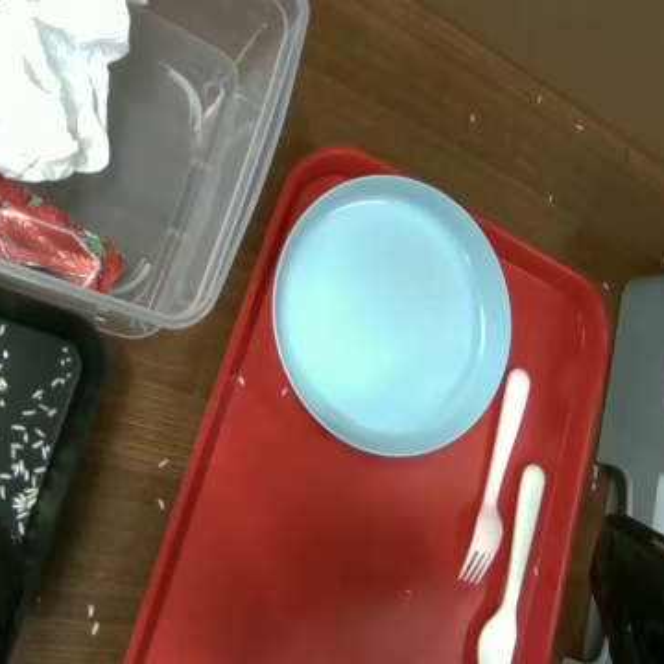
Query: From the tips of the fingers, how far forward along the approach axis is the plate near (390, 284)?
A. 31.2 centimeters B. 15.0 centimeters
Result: A
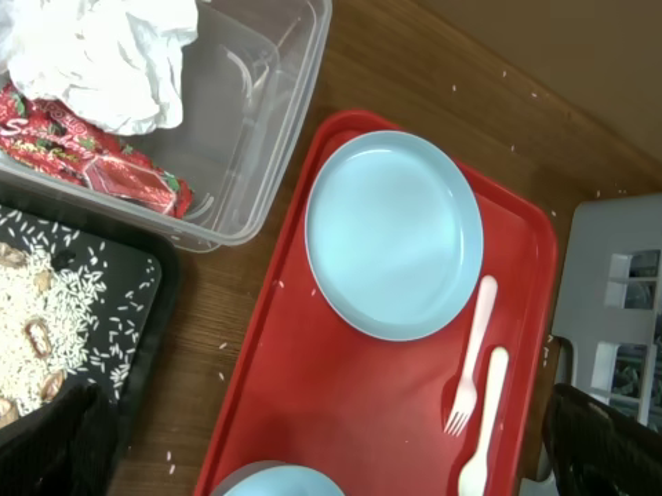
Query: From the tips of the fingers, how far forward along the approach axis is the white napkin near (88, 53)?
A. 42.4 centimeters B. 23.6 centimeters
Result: B
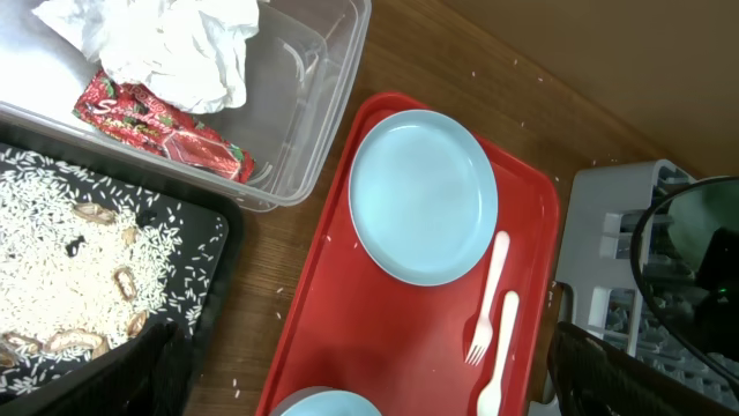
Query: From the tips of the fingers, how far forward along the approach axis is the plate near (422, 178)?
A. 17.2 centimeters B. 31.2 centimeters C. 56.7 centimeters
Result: B
